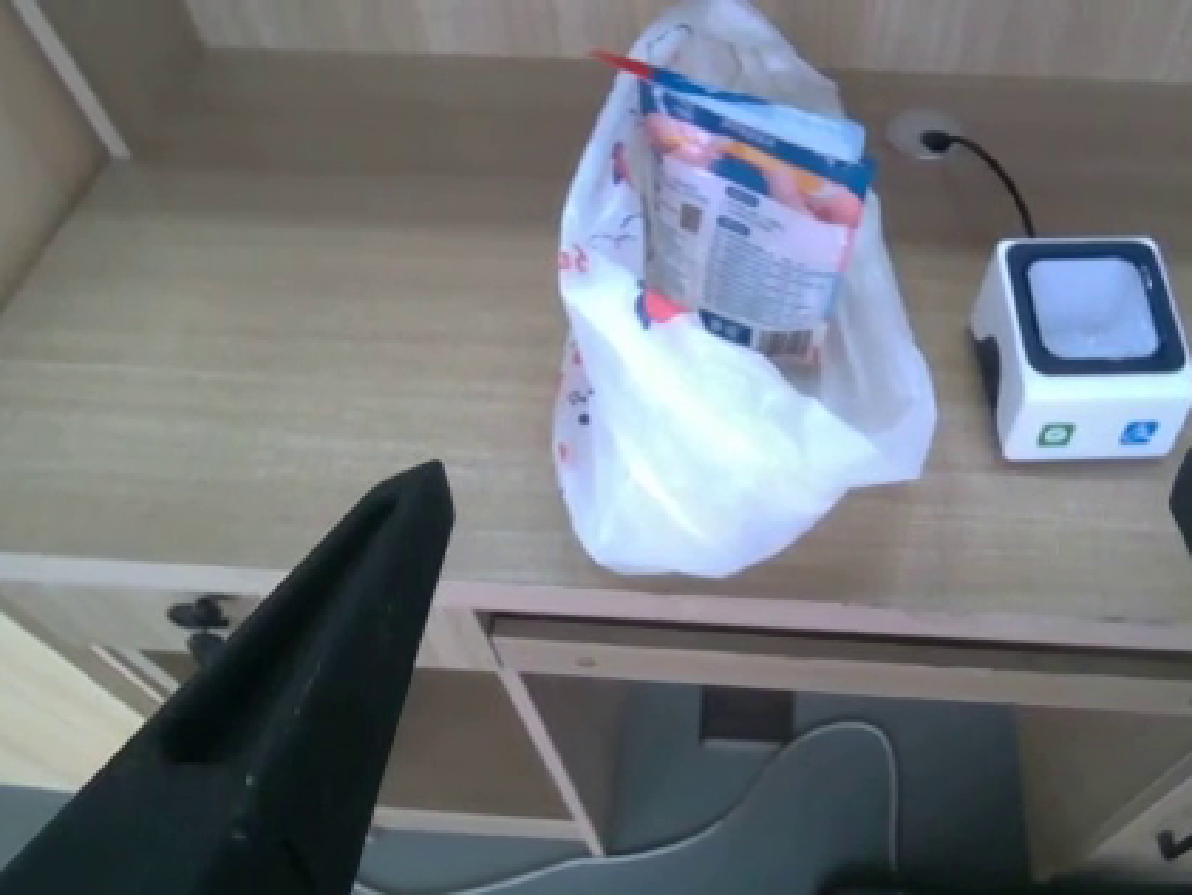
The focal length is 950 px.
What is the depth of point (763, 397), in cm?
37.1
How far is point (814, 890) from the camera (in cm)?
102.1
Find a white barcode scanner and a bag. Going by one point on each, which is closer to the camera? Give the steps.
White barcode scanner: at (1082, 352), depth ~ 46.3 cm
Bag: at (712, 448), depth ~ 37.8 cm
Compare the depths: 37.8 < 46.3
Closer to the camera: bag
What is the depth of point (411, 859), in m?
1.050
